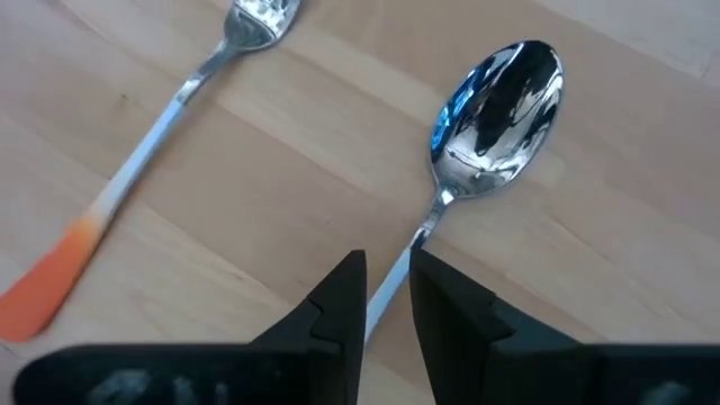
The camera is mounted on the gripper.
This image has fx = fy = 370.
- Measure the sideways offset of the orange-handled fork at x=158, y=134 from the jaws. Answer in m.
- Left by 0.085 m.
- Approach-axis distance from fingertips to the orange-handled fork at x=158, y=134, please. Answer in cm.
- 3.8 cm.
